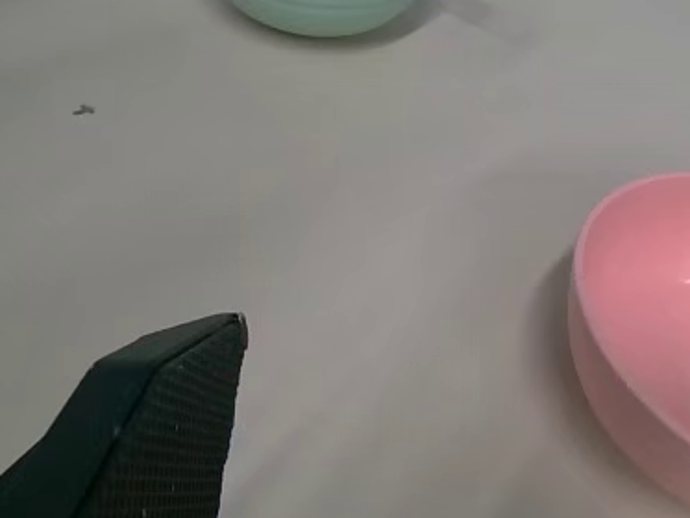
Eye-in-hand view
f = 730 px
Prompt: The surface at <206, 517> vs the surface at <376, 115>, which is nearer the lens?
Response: In the comparison between the surface at <206, 517> and the surface at <376, 115>, the closer to the camera is the surface at <206, 517>.

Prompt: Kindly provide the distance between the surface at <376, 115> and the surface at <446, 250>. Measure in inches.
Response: The distance of the surface at <376, 115> from the surface at <446, 250> is about 3.6 in.

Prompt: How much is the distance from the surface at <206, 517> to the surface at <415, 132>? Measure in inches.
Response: A straight line from the surface at <206, 517> to the surface at <415, 132> would be 10.8 in long.

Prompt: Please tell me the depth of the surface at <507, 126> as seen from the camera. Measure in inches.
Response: The distance from the camera to the surface at <507, 126> is 14.0 in.

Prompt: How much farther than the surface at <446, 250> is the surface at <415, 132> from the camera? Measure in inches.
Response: From the viewpoint, the surface at <415, 132> is farther than the surface at <446, 250> by approximately 2.2 in.

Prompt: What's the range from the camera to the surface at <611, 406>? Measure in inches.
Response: In this image, the depth of the surface at <611, 406> is roughly 8.1 in.

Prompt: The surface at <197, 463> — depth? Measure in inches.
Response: The surface at <197, 463> sits 3.4 in from the camera.

